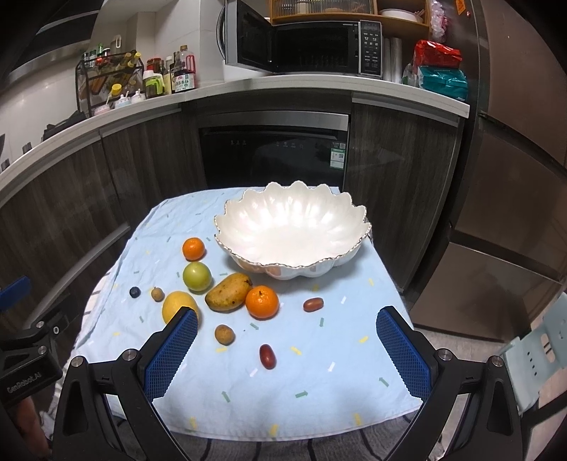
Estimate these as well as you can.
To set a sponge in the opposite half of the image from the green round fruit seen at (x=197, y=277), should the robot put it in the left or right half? Right.
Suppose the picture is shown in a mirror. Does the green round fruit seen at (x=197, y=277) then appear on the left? No.
